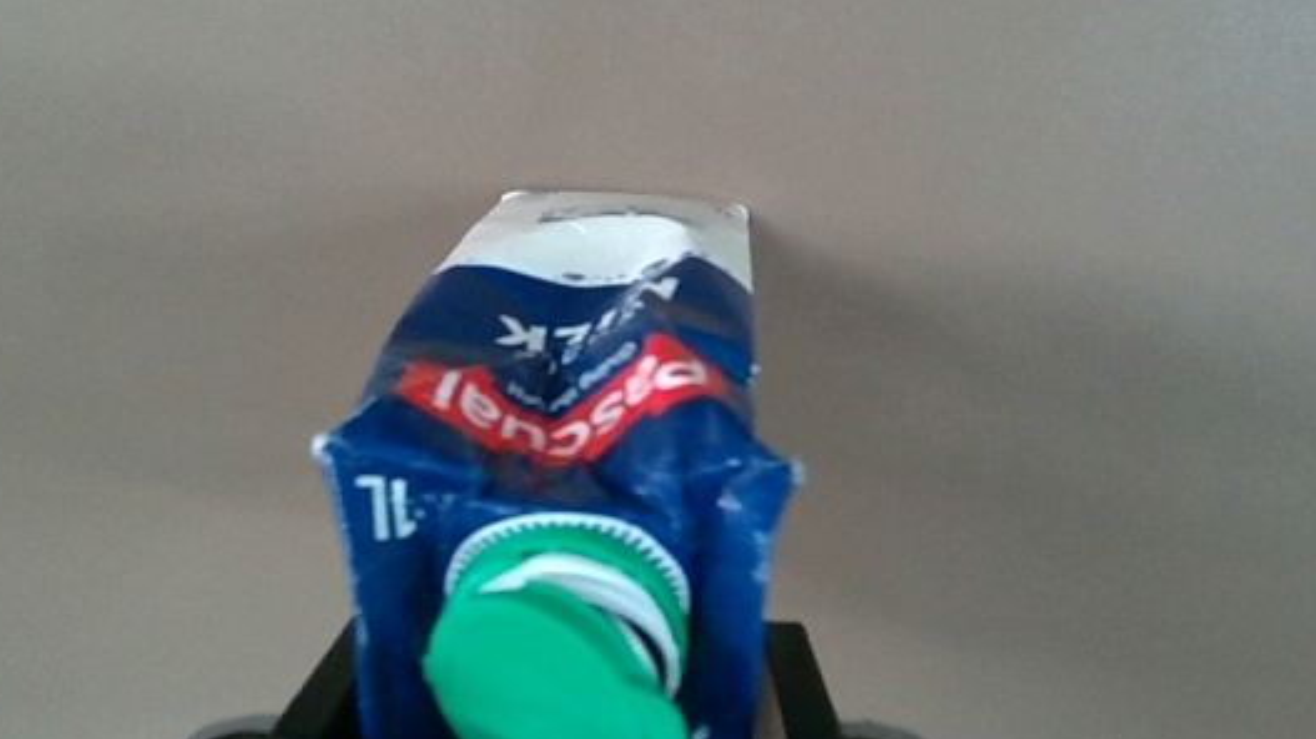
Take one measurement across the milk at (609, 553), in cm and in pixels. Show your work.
Real size ≈ 5.1 cm
Edges: (348, 553), (770, 553)
Apparent size = 770 − 348 = 422 px
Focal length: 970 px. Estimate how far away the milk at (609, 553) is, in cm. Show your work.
Distance from the camera = focal length × real size ÷ apparent size = 970 × 5.1 ÷ 422 = 11.7 cm
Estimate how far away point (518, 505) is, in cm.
11.5
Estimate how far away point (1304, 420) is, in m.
0.30
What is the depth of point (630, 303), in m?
0.18
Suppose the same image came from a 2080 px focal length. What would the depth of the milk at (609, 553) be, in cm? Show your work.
Distance from the camera = focal length × real size ÷ apparent size = 2080 × 5.1 ÷ 422 = 25.1 cm
